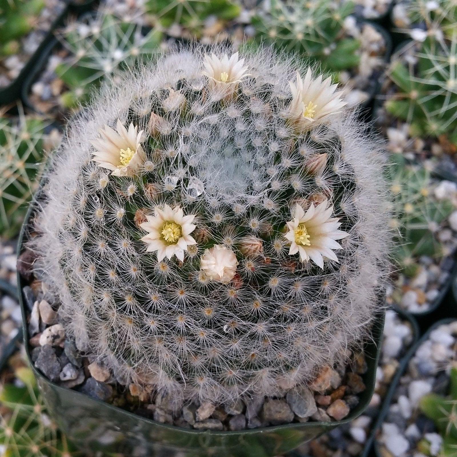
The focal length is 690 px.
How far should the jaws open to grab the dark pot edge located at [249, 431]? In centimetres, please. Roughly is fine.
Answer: 8
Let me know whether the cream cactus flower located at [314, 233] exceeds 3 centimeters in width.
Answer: no
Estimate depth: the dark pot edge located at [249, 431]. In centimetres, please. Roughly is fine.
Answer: 15
